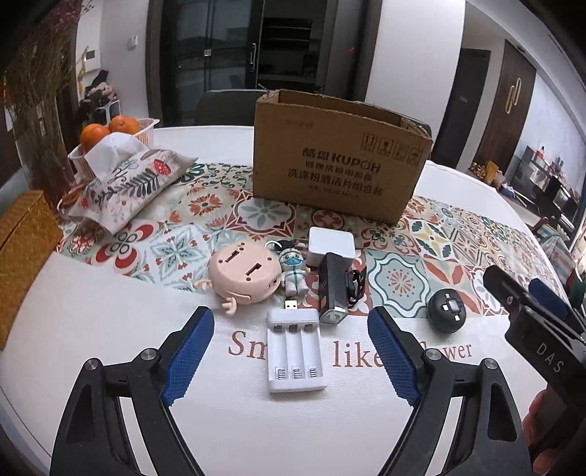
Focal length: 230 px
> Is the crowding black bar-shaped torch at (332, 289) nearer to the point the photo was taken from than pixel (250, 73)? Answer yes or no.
Yes
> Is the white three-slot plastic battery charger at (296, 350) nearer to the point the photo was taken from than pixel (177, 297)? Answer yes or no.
Yes
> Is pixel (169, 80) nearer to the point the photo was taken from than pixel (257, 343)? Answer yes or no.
No
